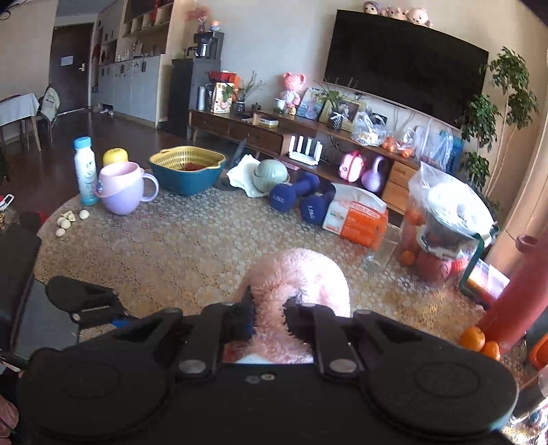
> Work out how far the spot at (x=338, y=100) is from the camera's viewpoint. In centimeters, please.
174.1
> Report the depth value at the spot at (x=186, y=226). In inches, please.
19.4
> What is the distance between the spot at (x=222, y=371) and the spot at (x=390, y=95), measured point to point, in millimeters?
1969
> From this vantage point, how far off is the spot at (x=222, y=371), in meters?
0.056
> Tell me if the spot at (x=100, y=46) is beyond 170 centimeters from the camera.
yes
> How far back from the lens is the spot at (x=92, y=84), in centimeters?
351.4
